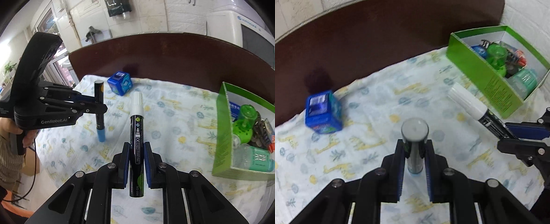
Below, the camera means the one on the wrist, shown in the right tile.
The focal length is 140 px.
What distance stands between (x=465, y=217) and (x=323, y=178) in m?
0.23

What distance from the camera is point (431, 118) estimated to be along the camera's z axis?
0.25m

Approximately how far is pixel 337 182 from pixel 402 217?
152mm

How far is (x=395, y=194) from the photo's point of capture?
6.9 cm

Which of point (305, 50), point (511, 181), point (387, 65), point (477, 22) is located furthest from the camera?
point (477, 22)

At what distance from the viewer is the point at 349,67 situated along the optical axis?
0.22m

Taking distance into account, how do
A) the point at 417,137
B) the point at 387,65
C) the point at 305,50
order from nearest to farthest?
the point at 417,137 → the point at 305,50 → the point at 387,65

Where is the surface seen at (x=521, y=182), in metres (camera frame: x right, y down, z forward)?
(0.201, 0.133, 0.184)

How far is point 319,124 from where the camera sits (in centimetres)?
18.4

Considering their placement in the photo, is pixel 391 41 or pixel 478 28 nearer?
pixel 391 41

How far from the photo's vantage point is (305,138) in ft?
0.71

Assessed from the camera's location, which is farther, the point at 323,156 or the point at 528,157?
the point at 323,156

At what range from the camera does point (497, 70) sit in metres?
0.26

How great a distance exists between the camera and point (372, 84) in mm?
269

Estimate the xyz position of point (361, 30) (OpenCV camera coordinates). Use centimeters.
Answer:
(-7.8, -12.3, 18.4)

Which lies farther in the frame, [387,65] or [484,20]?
[484,20]

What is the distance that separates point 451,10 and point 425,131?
26.8cm

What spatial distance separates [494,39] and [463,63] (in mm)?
228

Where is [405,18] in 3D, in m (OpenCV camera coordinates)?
(-0.013, -0.158, 0.205)

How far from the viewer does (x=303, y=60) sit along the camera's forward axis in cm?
15.8

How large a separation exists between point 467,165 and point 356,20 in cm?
27.9

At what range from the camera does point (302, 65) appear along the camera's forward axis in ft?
0.53

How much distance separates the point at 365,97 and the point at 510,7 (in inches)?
19.88
